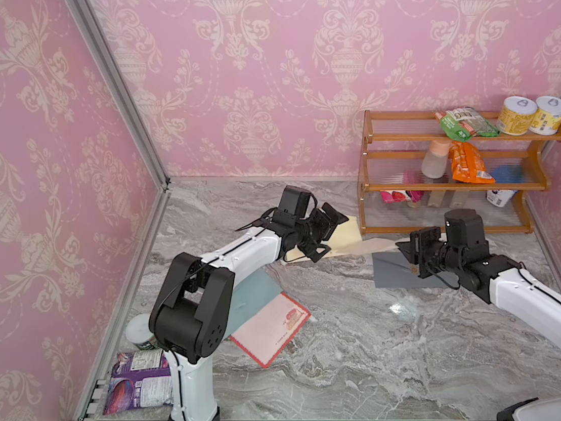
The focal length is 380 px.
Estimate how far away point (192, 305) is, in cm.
54.1
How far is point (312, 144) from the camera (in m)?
1.151
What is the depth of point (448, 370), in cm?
85.3
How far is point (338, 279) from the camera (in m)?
0.999
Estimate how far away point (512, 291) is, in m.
0.577
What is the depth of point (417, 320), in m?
0.930
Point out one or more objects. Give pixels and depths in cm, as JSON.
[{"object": "green snack packet", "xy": [463, 123], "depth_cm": 89.2}, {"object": "pink beige bottle", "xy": [434, 163], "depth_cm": 100.0}, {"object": "magenta pink item", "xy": [387, 196], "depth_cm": 110.6}, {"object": "red bordered pink card", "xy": [281, 319], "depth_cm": 93.0}, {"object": "orange snack bag", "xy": [468, 165], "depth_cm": 100.2}]
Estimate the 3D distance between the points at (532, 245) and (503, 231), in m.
0.089
